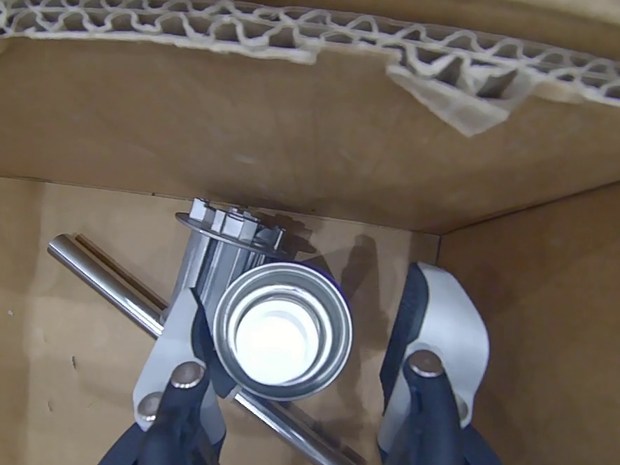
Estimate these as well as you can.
To grasp the shiny metal cup, what opening width is needed?
Options: 4.2cm | 2.1cm | 8.2cm | 16.1cm
4.2cm
which one is more distant the thin metal rod at pixel x=140, y=305 or the shiny metal cup
Options: the shiny metal cup | the thin metal rod
the thin metal rod
What is the distance between the shiny metal cup at pixel x=283, y=324 and the thin metal rod at pixel x=140, y=305, measured point to point?
Options: 20.9cm | 13.1cm
13.1cm
